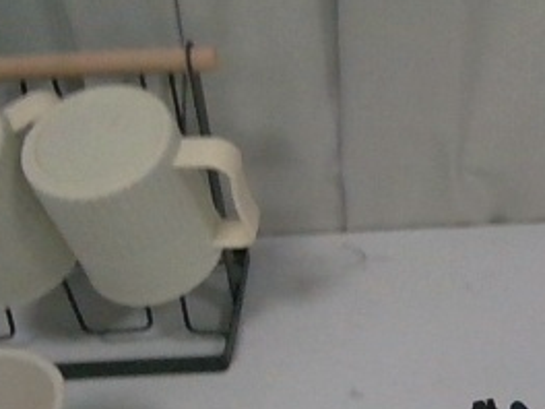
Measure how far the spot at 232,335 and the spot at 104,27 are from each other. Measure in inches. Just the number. 8.1
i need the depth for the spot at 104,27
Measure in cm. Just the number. 53.0
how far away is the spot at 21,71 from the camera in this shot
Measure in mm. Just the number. 480
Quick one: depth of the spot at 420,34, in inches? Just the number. 20.0
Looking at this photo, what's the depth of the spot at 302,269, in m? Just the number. 0.592
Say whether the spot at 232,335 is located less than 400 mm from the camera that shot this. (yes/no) no
